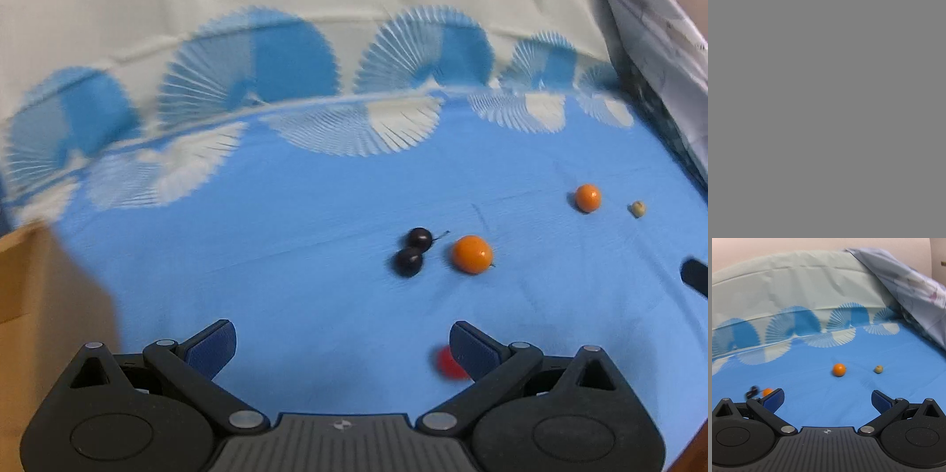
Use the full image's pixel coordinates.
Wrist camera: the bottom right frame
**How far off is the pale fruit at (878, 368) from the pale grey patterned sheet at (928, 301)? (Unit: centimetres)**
46.6

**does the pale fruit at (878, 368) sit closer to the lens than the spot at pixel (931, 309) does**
Yes.

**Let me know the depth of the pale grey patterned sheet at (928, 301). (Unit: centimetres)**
49.1

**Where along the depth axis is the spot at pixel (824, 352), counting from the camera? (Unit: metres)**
0.520

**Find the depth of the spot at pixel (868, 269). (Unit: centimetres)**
65.1

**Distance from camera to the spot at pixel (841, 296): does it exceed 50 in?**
No.

